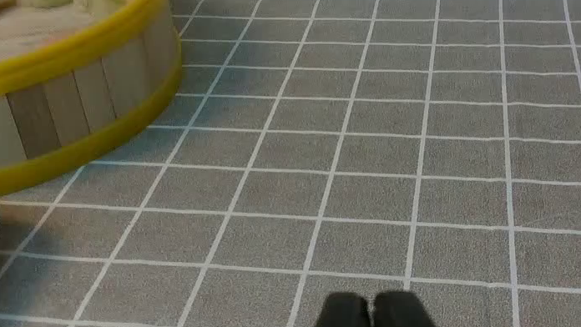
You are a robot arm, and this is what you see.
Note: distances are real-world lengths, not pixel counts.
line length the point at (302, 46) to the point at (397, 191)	18.9 cm.
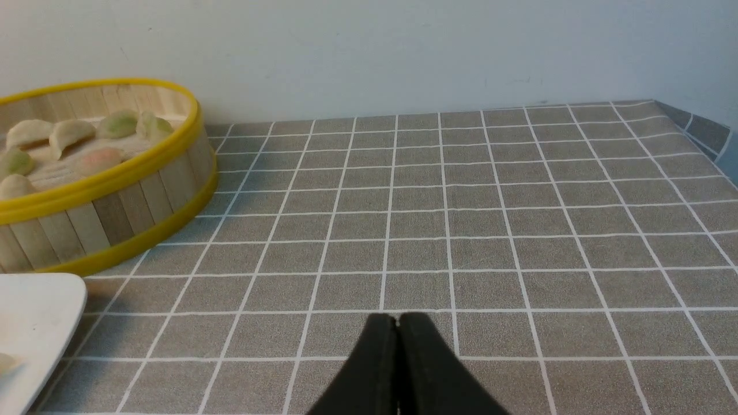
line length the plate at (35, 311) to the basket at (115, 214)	8.5 cm.
